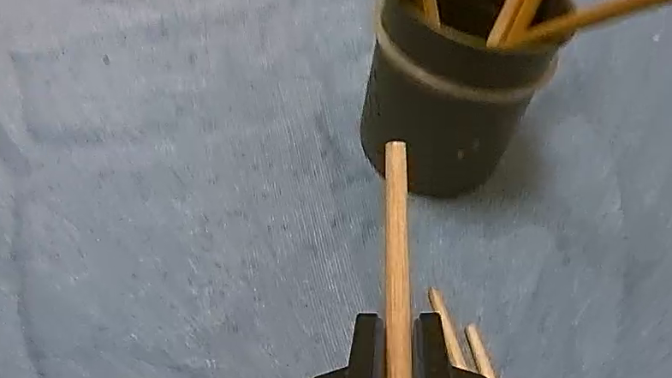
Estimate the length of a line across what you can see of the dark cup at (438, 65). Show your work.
Actual size: about 7.1 cm
Endpoints: (373, 55), (544, 82)
Size in pixels = sqrt((544 - 373)^2 + (82 - 55)^2) = 173 px
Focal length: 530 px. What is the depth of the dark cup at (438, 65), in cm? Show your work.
Distance from the camera = focal length * actual size / size in pixels = 530 * 7.1 / 173 = 21.8 cm
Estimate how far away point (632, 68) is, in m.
0.34
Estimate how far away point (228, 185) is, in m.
0.24
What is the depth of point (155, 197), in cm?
22.9
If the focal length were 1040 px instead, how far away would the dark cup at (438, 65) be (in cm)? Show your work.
Distance from the camera = focal length * actual size / size in pixels = 1040 * 7.1 / 173 = 42.7 cm
